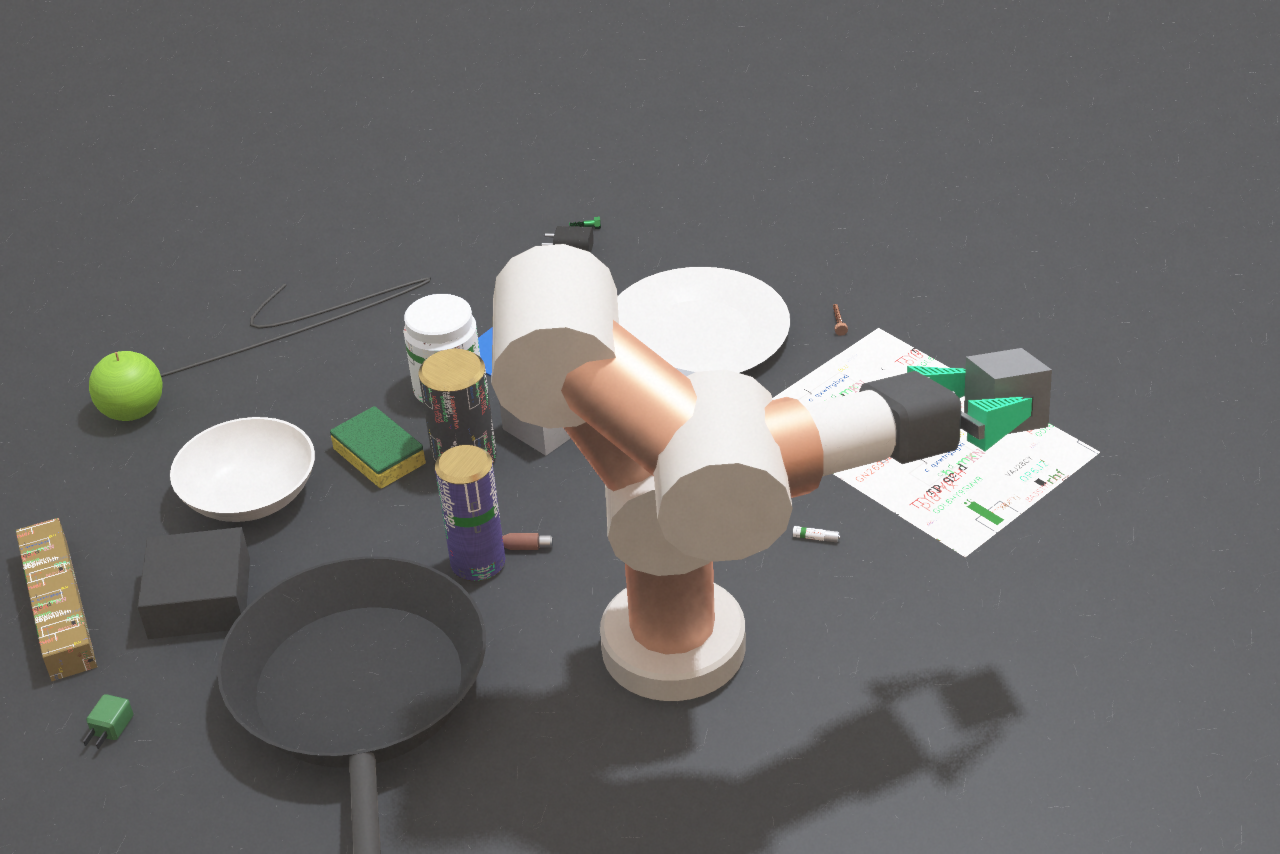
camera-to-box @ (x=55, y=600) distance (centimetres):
177
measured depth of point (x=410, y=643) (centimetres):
175
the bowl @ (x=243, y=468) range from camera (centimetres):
195
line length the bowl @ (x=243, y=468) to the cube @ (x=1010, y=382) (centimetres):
83
